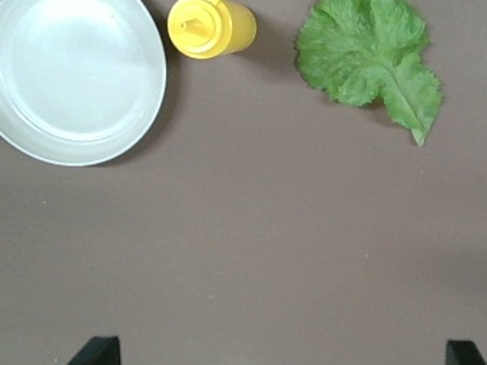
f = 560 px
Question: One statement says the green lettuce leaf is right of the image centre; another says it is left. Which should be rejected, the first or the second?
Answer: the second

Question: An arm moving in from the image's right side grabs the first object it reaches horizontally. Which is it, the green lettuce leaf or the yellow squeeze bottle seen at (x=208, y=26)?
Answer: the green lettuce leaf

